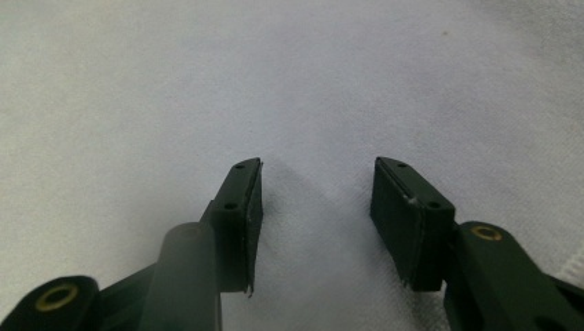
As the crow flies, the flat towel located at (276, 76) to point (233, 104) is 28 mm.
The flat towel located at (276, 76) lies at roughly 165 mm from the camera.
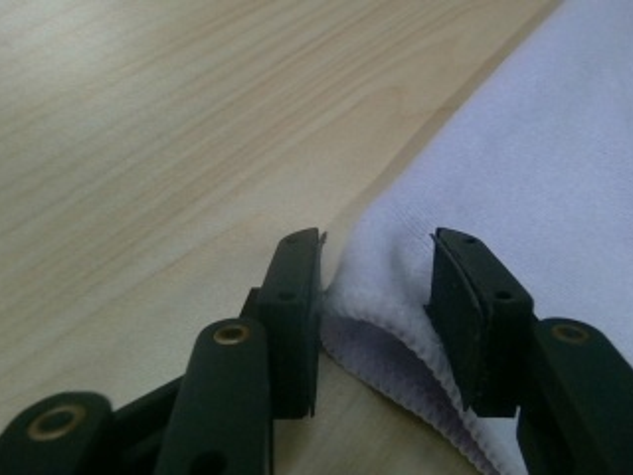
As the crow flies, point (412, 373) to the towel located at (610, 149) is 129 mm.
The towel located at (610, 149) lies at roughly 158 mm from the camera.
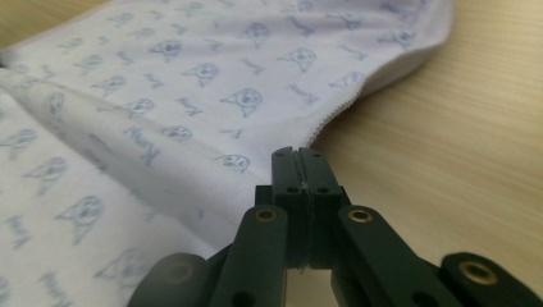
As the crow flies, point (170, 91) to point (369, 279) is 209 mm.
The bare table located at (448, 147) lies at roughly 162 mm from the camera.
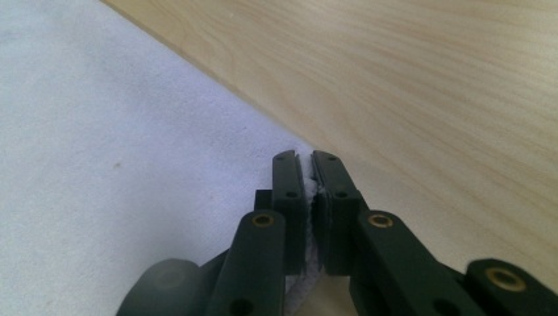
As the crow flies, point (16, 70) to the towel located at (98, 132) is 96 mm.
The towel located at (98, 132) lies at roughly 144 mm from the camera.
